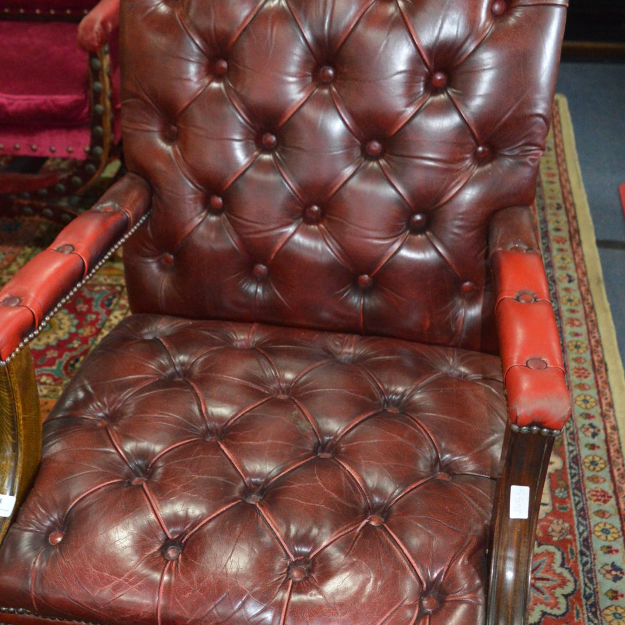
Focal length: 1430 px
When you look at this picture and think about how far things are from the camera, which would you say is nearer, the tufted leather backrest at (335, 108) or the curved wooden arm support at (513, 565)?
The curved wooden arm support
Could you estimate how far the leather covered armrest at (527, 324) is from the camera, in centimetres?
157.7 centimetres
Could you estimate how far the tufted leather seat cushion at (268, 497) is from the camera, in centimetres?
167.1 centimetres
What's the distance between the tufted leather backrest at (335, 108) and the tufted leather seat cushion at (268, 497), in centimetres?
51.8 centimetres
